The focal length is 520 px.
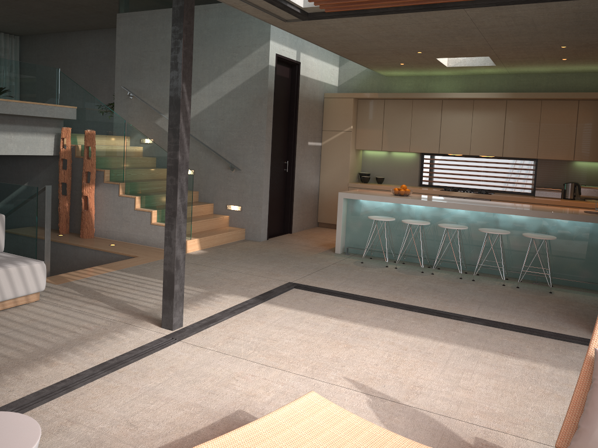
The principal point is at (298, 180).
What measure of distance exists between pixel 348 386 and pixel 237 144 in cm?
544

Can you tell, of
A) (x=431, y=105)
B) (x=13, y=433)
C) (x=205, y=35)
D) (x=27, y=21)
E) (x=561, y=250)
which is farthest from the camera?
(x=27, y=21)

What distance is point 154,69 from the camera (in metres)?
9.07

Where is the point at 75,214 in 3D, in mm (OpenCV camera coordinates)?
(-3494, 527, 8072)

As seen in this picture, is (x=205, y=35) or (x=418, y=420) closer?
(x=418, y=420)

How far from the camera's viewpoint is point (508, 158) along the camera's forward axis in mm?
9009

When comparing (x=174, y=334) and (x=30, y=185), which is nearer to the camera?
(x=174, y=334)

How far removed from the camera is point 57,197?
8.25 meters

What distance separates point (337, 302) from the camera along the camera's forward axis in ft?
17.1

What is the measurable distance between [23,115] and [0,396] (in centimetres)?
520

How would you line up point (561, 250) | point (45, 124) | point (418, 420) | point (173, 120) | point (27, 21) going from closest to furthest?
1. point (418, 420)
2. point (173, 120)
3. point (561, 250)
4. point (45, 124)
5. point (27, 21)

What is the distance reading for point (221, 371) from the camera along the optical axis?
138 inches

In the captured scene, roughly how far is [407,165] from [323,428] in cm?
774

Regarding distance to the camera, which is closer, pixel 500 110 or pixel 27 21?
pixel 500 110

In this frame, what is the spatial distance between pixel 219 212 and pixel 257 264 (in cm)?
215

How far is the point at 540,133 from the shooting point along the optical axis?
8.29 m

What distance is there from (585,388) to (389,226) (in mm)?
4718

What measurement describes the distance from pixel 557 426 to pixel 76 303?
13.0 feet

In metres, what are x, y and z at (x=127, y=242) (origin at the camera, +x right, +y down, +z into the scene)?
(-2.51, 0.91, 7.54)

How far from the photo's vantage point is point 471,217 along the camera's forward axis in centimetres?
681

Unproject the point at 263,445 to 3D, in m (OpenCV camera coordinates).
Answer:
(-0.15, 1.13, 2.20)

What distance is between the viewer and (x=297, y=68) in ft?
29.1

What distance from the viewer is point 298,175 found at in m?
9.12
